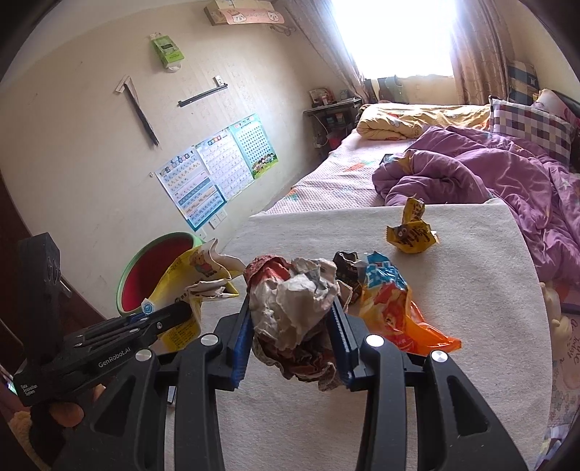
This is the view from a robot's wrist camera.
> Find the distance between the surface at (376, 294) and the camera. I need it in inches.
It's roughly 7.4 inches from the lens.
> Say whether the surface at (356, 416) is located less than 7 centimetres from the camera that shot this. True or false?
false
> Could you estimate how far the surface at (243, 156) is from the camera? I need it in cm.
191.6 centimetres from the camera.
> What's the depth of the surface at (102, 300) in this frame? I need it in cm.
Estimated at 111.1 centimetres.
